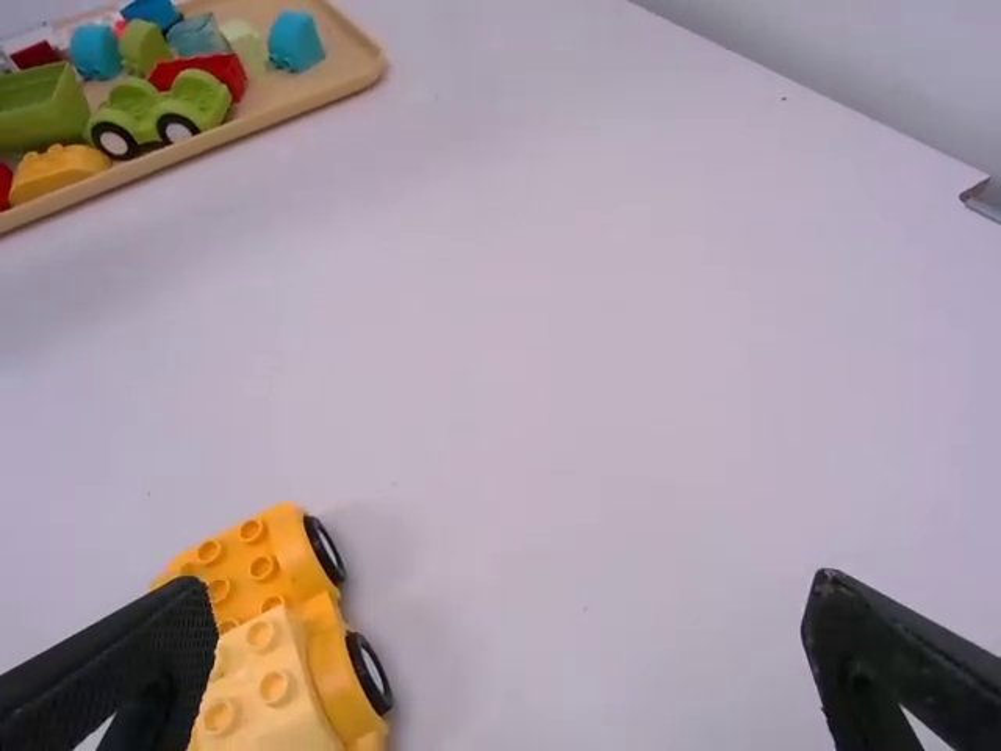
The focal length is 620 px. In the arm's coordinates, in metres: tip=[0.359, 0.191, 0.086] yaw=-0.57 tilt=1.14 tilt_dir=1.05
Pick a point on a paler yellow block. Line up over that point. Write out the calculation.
Paler yellow block: pixel (257, 689)
Spot straight below the gripper: (552, 743)
Offset right in the image ≈ -0.081 m
Offset up in the image ≈ 0.009 m
Image right, in the arm's axes = (cos(yaw), sin(yaw)) = (cos(-0.57), sin(-0.57)) = (0.842, -0.540)
Image up, in the arm's axes = (-sin(yaw), cos(yaw)) = (0.540, 0.842)
Move = offset right × image right + offset up × image up = -0.081 × (0.842, -0.540) + 0.009 × (0.540, 0.842) = (-0.063, 0.051) m
New position = tip + move = (0.359, 0.191) + (-0.063, 0.051) = (0.296, 0.242) m
Length of the move = √((-0.063)² + 0.051²) = 0.081 m
Already lined up (within 0.02 m)? 0.081 ≥ 0.02, so no
